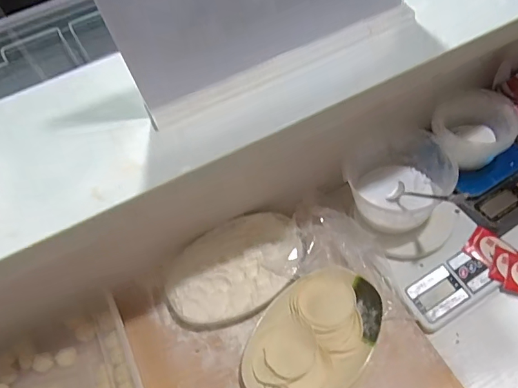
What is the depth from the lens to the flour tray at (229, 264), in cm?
60.5
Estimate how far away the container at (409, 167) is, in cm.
62.7
